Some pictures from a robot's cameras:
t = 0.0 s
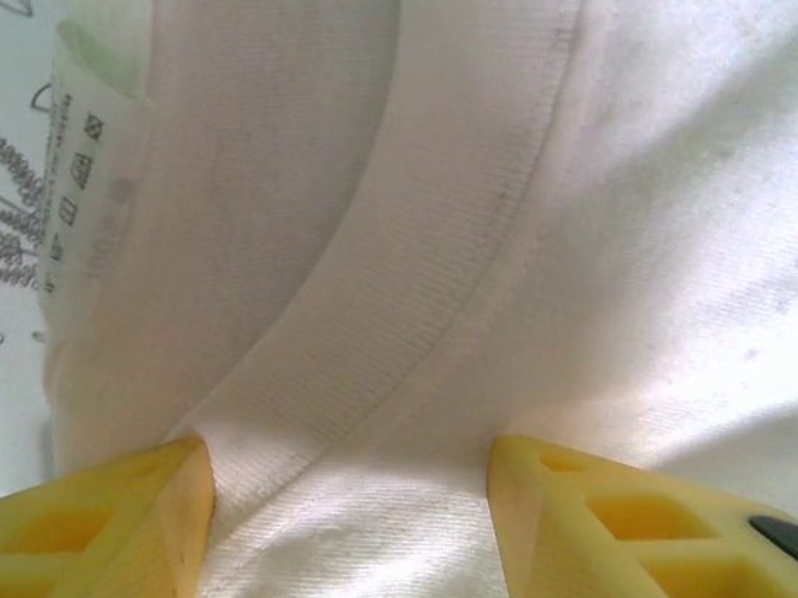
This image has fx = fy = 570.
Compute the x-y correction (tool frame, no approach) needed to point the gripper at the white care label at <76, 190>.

Left by 40mm and up by 45mm.

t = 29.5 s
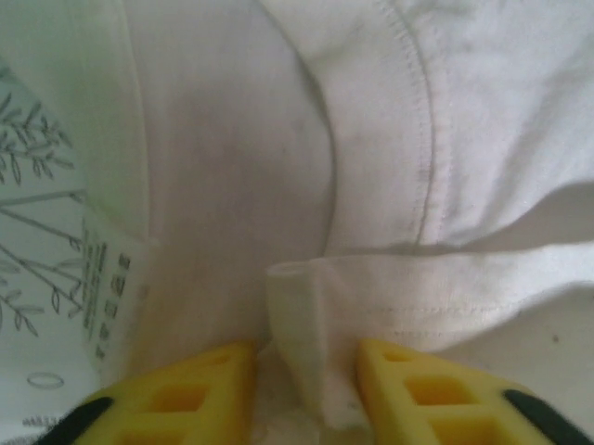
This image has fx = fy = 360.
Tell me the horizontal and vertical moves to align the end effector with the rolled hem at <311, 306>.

Right by 1mm and up by 16mm.

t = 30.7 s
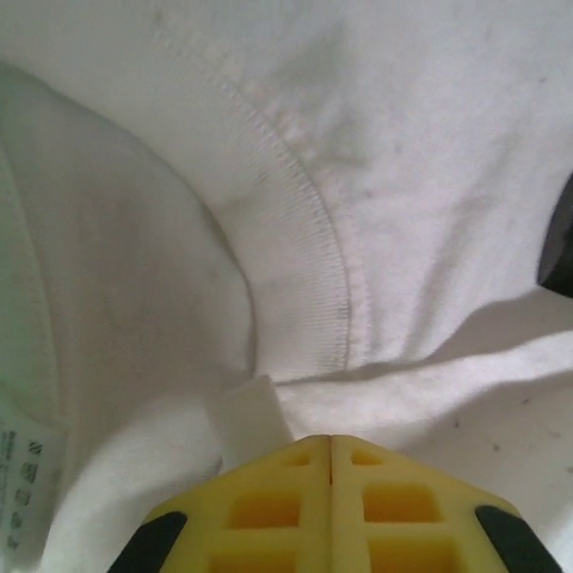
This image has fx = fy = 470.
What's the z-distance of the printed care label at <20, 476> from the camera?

84mm.

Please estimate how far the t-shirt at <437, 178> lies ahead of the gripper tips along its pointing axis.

55mm.

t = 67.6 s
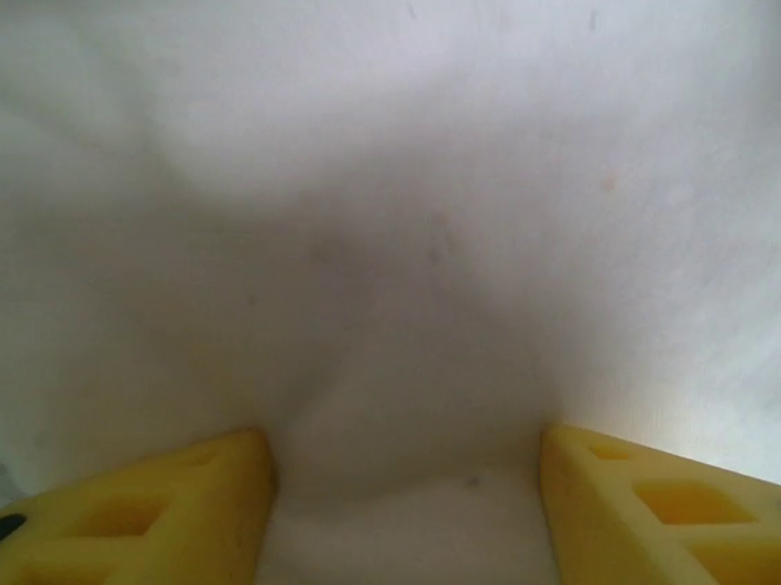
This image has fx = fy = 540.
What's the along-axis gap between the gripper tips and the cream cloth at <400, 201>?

15mm.

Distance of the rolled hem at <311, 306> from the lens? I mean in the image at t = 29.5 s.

86mm.

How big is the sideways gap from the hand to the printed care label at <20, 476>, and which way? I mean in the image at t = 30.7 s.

Left by 57mm.

